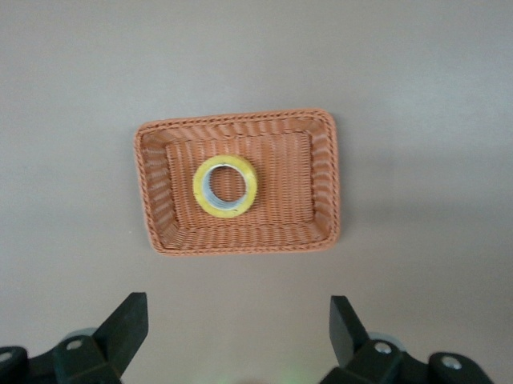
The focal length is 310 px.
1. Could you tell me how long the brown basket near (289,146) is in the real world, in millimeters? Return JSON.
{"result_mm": 346}
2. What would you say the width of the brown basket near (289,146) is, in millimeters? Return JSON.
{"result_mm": 244}
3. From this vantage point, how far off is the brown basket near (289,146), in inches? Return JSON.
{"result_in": 22.6}
